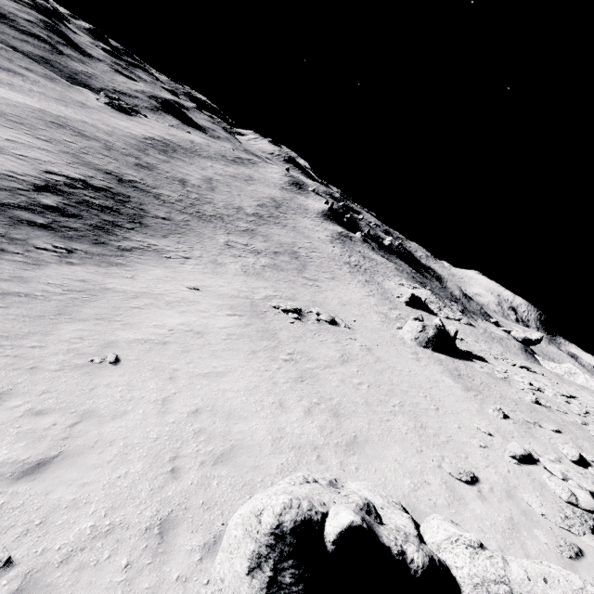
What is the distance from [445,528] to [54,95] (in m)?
106

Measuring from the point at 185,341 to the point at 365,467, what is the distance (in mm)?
9624

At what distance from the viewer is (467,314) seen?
5906cm

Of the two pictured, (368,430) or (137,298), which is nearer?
(368,430)

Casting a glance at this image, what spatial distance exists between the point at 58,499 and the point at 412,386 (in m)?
15.5

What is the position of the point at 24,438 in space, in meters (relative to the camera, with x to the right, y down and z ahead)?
(-6.70, 3.48, 7.30)

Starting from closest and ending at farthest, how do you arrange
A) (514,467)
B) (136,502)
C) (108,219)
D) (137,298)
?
(136,502) → (514,467) → (137,298) → (108,219)

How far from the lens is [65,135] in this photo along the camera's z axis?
138ft

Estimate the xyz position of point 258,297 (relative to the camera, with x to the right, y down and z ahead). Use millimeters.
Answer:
(-3303, 40, 25469)

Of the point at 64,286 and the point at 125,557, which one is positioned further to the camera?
the point at 64,286

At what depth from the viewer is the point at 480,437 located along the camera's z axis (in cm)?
1309

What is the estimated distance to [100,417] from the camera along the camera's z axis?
338 inches

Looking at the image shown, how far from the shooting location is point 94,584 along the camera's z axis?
5.14 meters

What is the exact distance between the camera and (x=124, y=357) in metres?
11.6

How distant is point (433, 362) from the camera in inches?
878

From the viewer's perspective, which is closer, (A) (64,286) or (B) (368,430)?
(B) (368,430)

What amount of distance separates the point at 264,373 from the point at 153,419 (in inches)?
212

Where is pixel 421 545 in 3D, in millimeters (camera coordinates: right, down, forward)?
(2272, 4519, 5406)

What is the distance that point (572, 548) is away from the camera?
8219mm

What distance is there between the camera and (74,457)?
23.7 ft

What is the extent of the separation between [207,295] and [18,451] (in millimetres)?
15254

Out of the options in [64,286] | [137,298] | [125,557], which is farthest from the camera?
[137,298]

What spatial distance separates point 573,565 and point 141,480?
11325 mm
